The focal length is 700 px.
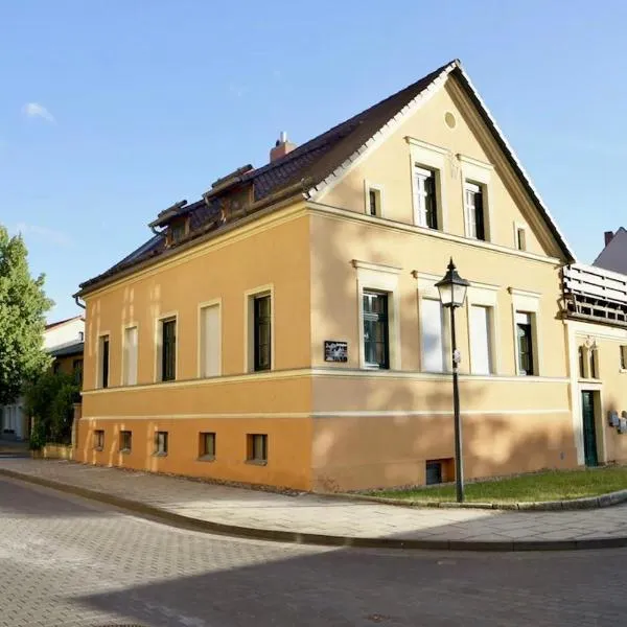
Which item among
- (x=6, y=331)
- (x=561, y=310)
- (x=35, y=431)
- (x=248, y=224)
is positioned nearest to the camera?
(x=248, y=224)

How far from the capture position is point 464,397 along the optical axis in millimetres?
17766

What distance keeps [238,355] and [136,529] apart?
253 inches

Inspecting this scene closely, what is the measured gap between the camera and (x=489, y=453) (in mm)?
18188

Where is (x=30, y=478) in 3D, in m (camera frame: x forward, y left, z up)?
(19.48, 7.89, -4.59)

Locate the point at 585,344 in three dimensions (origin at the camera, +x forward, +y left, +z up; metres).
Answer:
(22.83, -8.90, -1.01)

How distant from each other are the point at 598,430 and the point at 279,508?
1453 cm

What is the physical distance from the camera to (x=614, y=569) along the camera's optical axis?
26.6 feet

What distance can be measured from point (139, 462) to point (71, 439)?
7.58 m

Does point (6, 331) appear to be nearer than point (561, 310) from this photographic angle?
No

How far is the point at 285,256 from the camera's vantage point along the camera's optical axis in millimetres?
15867

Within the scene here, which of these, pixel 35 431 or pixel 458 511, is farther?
pixel 35 431

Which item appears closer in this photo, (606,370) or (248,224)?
(248,224)

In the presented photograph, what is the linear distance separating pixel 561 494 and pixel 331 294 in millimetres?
6193

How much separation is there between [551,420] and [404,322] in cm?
677

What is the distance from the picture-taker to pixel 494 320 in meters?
19.0

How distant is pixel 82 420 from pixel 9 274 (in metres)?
12.7

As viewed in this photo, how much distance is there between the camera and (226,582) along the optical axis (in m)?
7.43

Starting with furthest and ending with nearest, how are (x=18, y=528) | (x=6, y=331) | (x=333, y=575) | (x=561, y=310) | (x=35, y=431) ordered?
1. (x=6, y=331)
2. (x=35, y=431)
3. (x=561, y=310)
4. (x=18, y=528)
5. (x=333, y=575)

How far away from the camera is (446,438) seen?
17141 millimetres

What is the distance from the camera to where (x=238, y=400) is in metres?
16.9

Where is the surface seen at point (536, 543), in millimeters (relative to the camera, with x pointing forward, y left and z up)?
(9289, -2968, -3066)

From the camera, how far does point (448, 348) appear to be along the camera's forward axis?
17.8 metres
